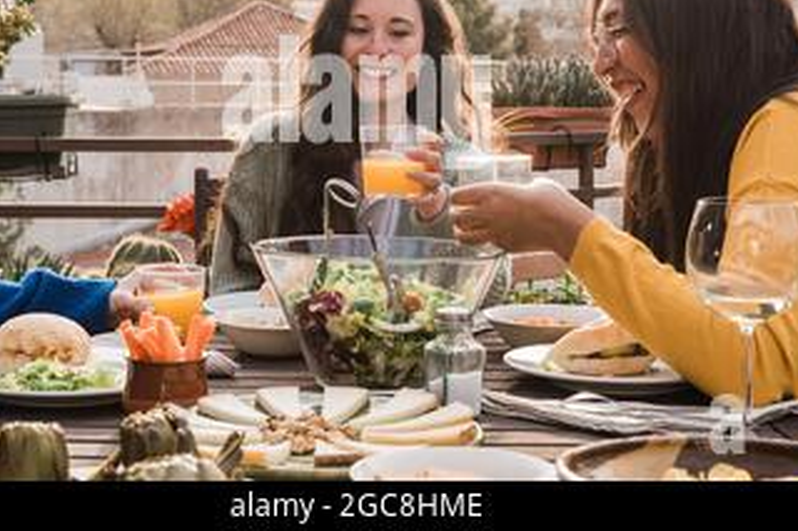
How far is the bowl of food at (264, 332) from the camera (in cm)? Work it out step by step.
Endpoints: (223, 333), (295, 332)
Actual size ≈ 10.1 cm
Size in the image = √((295 − 223)² + (333 − 332)²) = 72 px
Focal length ≈ 1400 px
Distance from the camera = focal length × actual size / size in the image = 1400 × 10.1 / 72 = 196.4 cm
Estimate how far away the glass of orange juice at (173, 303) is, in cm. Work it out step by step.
Endpoints: (183, 264), (183, 339)
Actual size ≈ 10.3 cm
Size in the image = 339 − 264 = 75 px
Distance from the camera = focal length × actual size / size in the image = 1400 × 10.3 / 75 = 192.3 cm
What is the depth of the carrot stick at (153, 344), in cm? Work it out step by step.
Endpoints: (153, 319), (153, 362)
Actual size ≈ 4.8 cm
Size in the image = 362 − 319 = 43 px
Distance from the camera = focal length × actual size / size in the image = 1400 × 4.8 / 43 = 156.3 cm
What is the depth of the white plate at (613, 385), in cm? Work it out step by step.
Endpoints: (502, 356), (686, 385)
Actual size ≈ 22.7 cm
Size in the image = √((686 − 502)² + (385 − 356)²) = 186 px
Distance from the camera = focal length × actual size / size in the image = 1400 × 22.7 / 186 = 170.9 cm
